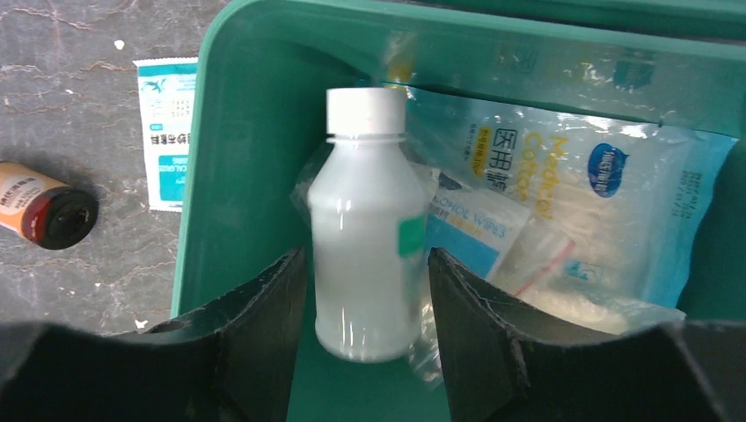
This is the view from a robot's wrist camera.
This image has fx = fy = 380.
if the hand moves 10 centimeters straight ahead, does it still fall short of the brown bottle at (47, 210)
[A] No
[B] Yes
A
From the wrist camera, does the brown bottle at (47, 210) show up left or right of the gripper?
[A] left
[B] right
A
